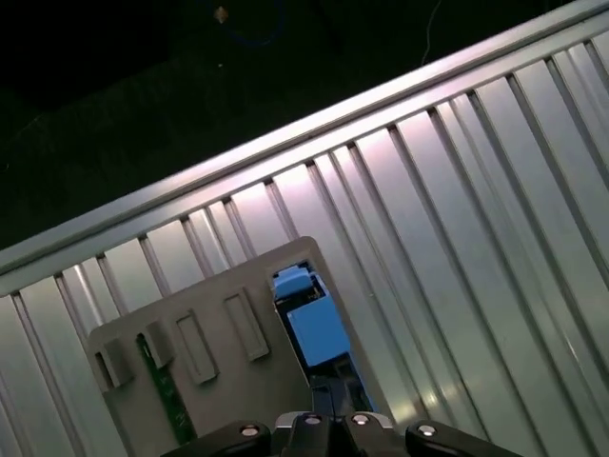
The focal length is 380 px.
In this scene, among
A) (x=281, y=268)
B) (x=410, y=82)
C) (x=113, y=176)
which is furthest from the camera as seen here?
(x=113, y=176)

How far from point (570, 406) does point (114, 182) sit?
3.856ft

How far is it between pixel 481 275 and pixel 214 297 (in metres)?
0.230

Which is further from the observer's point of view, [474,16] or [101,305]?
[474,16]

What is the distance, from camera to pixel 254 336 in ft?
1.002

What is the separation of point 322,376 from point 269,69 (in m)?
1.155

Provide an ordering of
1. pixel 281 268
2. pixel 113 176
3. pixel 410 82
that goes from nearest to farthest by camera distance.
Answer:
pixel 281 268 < pixel 410 82 < pixel 113 176

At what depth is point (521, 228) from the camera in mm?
331

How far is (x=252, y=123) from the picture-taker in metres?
1.140

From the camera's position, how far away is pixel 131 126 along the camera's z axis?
1.147 meters

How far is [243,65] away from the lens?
1165 millimetres

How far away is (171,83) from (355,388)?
1207 mm

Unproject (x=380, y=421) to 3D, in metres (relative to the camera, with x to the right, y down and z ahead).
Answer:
(0.022, 0.056, 0.111)

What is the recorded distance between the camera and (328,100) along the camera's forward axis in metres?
1.143

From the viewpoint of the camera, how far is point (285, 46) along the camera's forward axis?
1.168m

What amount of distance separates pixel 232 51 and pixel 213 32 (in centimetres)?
8.8

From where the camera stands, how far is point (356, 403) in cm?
16.7

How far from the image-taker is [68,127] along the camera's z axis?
1145 millimetres

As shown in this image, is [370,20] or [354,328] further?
[370,20]

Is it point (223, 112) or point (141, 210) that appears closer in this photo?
point (141, 210)

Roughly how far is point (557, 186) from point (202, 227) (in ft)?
1.037

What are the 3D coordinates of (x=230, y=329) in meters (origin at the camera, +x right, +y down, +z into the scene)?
(-0.062, 0.080, 0.312)

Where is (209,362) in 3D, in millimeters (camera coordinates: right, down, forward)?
(-77, 104, 303)
